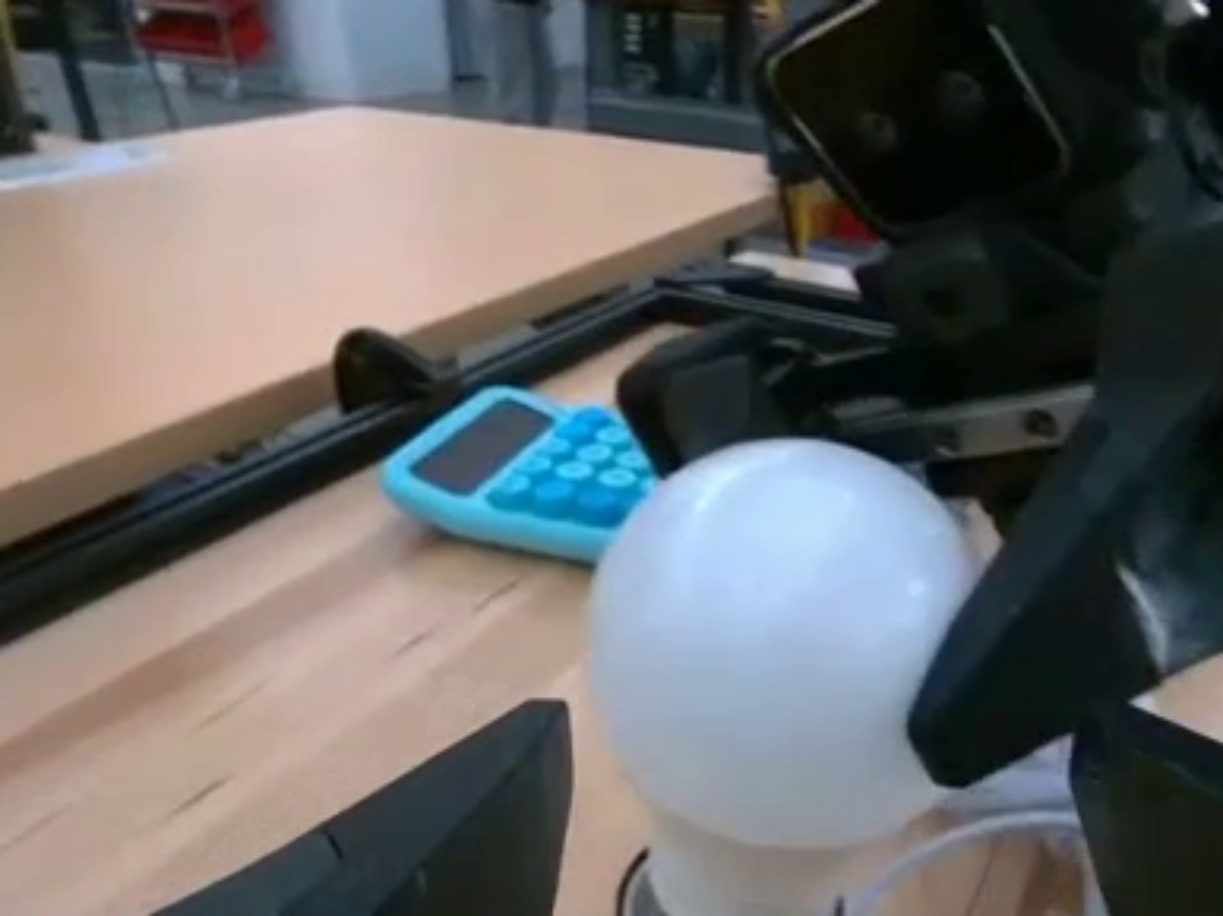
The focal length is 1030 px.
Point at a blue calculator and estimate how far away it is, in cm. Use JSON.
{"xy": [523, 475], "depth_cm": 43.2}
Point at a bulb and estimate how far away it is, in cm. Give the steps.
Position in the image: (788, 563)
Endpoints: (592, 671), (905, 720)
Size in pixels = √((905 - 592)² + (720 - 671)²) = 317 px
Actual size ≈ 3.9 cm
Distance from the camera = focal length · actual size / size in pixels = 1030 · 3.9 / 317 = 12.7 cm
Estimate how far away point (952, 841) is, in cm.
29.3
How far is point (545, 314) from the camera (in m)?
0.716
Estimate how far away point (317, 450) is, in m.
0.475
